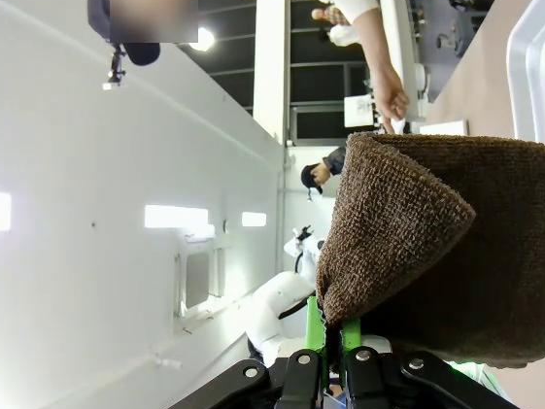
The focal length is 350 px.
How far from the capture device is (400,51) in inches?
71.17

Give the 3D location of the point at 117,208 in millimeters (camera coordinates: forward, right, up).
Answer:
(2195, -1026, -22)

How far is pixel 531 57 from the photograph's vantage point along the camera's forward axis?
0.336 m

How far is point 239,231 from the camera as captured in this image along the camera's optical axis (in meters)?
4.343

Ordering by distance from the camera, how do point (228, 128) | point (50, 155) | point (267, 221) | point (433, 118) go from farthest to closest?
point (267, 221) → point (228, 128) → point (50, 155) → point (433, 118)

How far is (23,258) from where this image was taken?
56.46 inches

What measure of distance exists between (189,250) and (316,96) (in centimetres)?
434.5

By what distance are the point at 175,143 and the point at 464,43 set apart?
7.731ft

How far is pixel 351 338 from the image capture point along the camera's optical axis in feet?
0.354

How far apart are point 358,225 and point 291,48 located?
6.845m

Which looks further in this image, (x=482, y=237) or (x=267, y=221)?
(x=267, y=221)

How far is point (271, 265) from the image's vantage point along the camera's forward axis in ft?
18.311

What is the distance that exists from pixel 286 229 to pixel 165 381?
150.64 inches

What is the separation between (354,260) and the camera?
112mm

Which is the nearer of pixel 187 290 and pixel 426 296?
pixel 426 296

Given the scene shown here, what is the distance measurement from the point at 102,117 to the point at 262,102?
427.1 centimetres

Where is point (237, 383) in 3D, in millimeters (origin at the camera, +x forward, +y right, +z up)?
(89, -9, -49)

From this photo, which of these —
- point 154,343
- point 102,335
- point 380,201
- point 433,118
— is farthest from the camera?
point 154,343

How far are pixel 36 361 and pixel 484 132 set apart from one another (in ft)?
6.671

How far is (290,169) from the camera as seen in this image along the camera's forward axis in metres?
6.336

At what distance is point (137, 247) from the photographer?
94.85 inches

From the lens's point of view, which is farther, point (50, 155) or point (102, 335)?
point (102, 335)

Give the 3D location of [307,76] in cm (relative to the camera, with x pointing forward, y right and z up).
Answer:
(634.2, 66.2, 240.1)
